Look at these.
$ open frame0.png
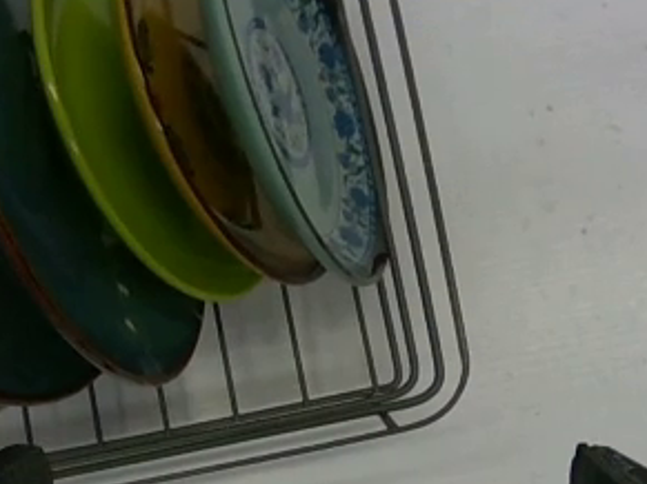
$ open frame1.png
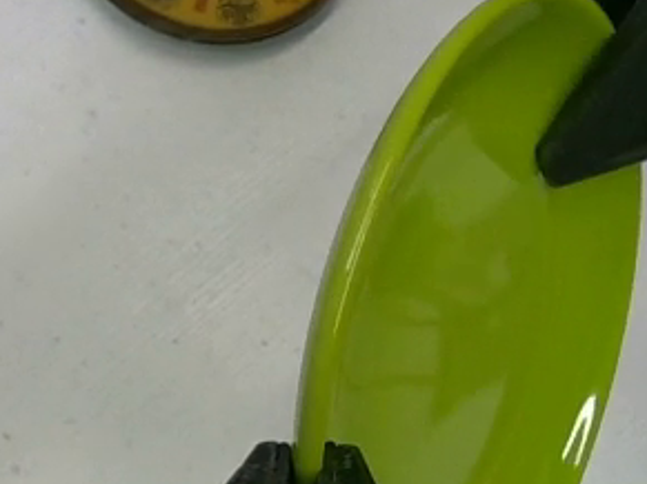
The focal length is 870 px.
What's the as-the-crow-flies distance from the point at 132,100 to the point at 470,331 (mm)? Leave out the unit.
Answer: 293
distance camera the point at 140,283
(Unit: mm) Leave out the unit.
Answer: 430
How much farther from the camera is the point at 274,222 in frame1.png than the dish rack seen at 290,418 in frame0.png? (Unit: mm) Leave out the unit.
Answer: 74
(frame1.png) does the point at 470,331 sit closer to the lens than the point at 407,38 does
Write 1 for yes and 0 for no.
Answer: 1
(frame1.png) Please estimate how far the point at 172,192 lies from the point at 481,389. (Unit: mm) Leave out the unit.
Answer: 266
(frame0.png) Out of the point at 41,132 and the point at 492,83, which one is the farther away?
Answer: point at 492,83
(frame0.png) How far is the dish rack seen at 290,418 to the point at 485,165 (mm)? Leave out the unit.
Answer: 142
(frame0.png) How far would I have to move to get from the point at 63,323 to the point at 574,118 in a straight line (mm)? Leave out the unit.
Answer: 249
